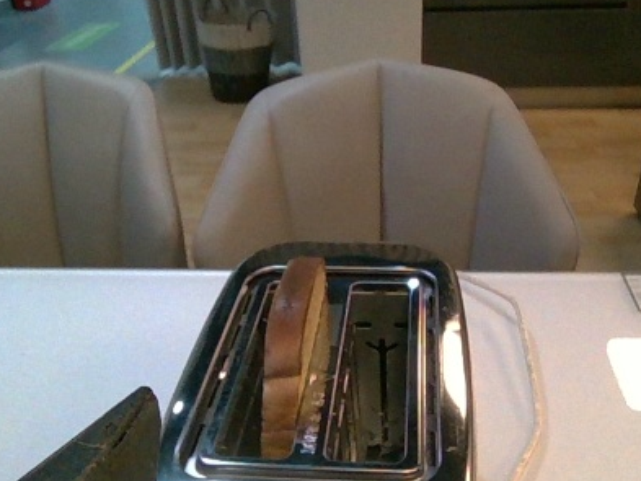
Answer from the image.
Q: Straight-line distance, the point at (348, 222) to the point at (539, 250)? [centimeters]
A: 26.7 centimetres
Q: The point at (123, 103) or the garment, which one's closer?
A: no garment visible
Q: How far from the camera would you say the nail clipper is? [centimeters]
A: not in this picture
Q: What distance separates the point at (460, 82) from the camera? [centimeters]
A: 87.9 centimetres
Q: Quick one: depth of the bread? [centimeters]
A: 32.0 centimetres
